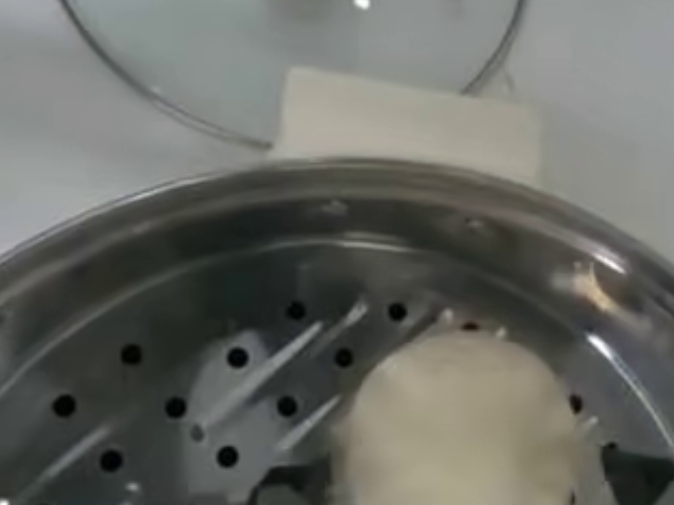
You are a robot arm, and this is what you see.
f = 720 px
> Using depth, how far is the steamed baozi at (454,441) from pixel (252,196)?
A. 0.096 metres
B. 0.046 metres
A.
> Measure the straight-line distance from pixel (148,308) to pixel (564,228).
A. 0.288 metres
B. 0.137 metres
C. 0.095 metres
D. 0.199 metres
B.
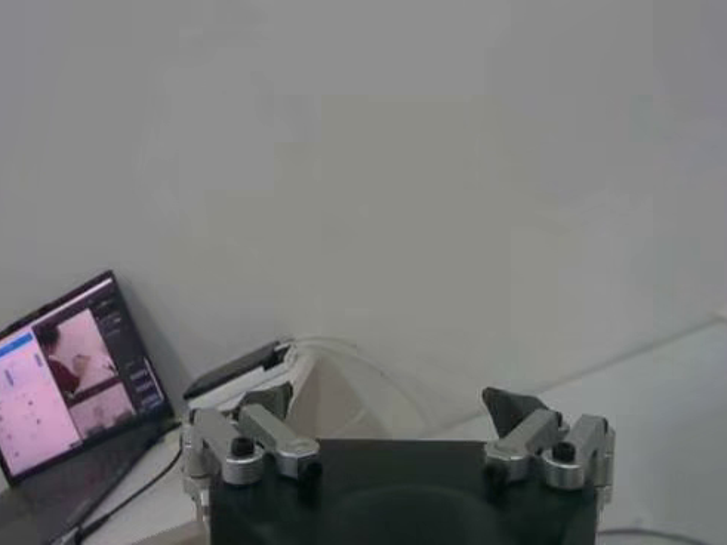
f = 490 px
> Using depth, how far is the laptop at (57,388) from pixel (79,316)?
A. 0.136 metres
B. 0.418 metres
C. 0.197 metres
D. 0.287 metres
A.
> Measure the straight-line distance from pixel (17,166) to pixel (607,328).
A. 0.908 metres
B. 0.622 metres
A.
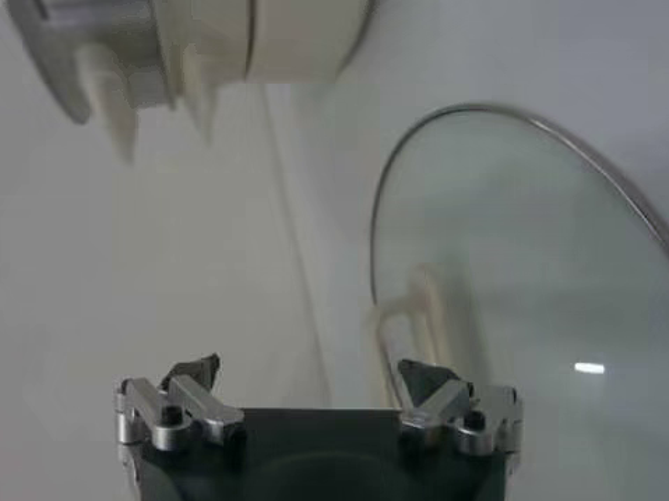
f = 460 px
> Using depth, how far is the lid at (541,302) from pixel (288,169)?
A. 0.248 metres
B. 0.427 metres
B.
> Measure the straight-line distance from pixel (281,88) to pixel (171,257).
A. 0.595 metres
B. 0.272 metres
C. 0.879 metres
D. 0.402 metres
B.
